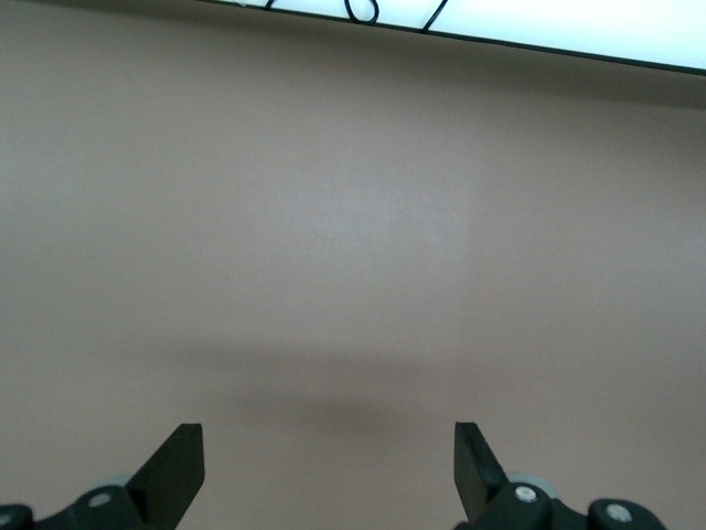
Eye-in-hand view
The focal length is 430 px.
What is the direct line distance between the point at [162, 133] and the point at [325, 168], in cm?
I'd say 22.3 centimetres.
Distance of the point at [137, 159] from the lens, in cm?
It's roughly 56.7 centimetres from the lens.
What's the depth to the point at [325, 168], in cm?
57.7 centimetres.
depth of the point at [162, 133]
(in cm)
It's roughly 56.8 centimetres from the lens.
